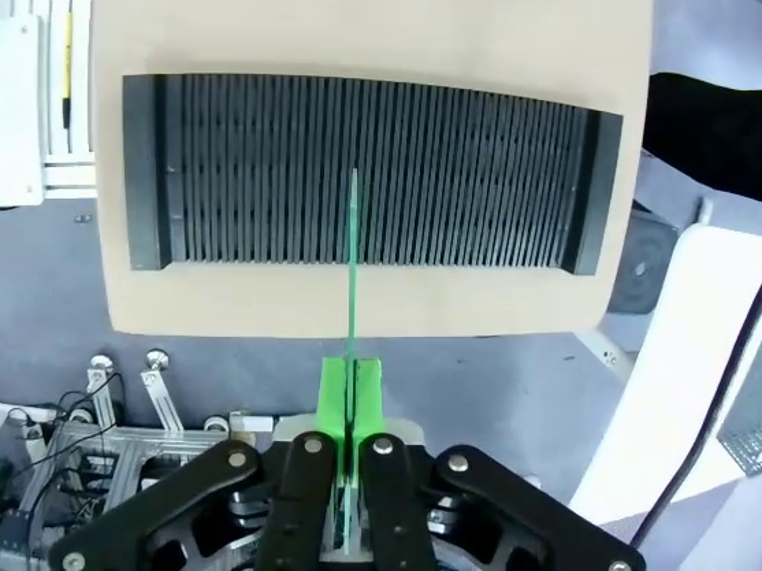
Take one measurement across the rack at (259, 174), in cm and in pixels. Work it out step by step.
Real size ≈ 17.9 cm
Edge pixels: (370, 264), (372, 79)
Apparent size = √((372 - 370)² + (264 - 79)²) = 185 px
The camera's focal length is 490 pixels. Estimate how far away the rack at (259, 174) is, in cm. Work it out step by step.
Depth = focal length × real size / apparent size = 490 × 17.9 / 185 = 47.4 cm
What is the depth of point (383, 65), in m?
0.439
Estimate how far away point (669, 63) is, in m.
1.359
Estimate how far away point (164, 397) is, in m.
1.456
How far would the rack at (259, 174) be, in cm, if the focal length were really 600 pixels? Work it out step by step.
Depth = focal length × real size / apparent size = 600 × 17.9 / 185 = 58.1 cm
